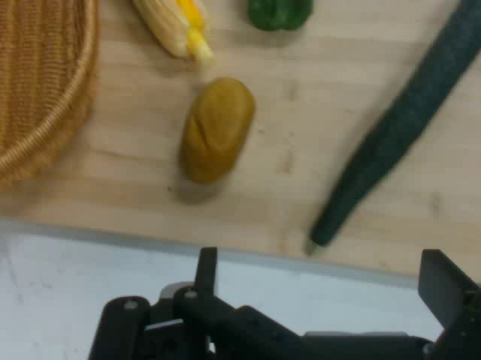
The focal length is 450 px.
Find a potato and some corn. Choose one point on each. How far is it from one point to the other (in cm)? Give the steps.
Potato: at (221, 114), depth ≈ 35.8 cm
Corn: at (177, 22), depth ≈ 39.6 cm
Gap across the image ≈ 9.4 cm
Depth gap = 39.6 - 35.8 = 3.8 cm
Total distance = sqrt(gap across the image^2 + depth gap^2) = sqrt(9.4^2 + 3.8^2) = 10.1 cm
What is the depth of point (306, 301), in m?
0.361
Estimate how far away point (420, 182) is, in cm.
38.4
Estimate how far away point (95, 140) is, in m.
0.420
